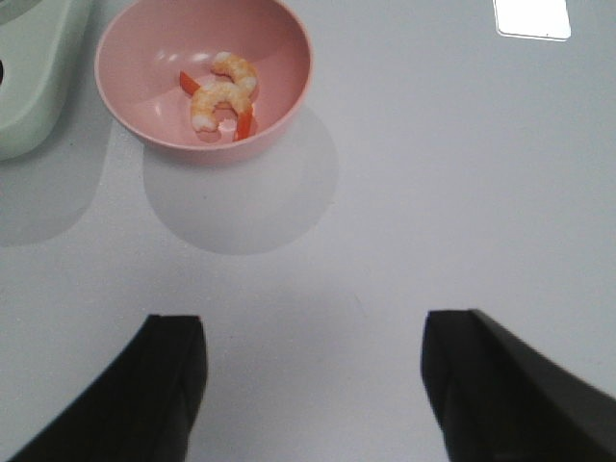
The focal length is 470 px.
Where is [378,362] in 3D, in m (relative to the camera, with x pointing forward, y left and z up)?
(0.290, -0.045, -0.087)

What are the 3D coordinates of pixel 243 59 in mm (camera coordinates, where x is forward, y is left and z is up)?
(349, 45, 118)

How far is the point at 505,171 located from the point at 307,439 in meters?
0.23

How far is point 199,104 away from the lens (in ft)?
1.09

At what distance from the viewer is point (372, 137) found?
13.92 inches

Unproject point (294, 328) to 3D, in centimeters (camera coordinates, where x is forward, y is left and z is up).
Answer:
(29.6, 0.7, -6.8)

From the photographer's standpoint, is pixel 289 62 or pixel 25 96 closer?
pixel 25 96

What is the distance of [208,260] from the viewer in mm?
310

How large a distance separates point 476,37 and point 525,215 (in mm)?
162

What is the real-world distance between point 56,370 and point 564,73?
426mm

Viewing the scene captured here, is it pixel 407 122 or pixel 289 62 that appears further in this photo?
pixel 407 122

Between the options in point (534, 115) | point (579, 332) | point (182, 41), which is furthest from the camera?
point (534, 115)

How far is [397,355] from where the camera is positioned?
0.960 feet

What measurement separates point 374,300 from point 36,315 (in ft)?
0.69

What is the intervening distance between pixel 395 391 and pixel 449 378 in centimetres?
20.5

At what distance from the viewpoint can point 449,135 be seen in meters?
0.36

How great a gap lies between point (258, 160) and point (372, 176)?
8.3cm

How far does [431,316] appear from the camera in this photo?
0.348 ft

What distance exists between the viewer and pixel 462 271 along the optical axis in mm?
316

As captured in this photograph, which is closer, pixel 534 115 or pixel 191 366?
pixel 191 366

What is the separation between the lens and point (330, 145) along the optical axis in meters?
0.35

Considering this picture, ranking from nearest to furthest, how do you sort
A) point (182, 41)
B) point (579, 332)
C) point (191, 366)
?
point (191, 366) → point (579, 332) → point (182, 41)

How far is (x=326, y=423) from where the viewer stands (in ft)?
0.90
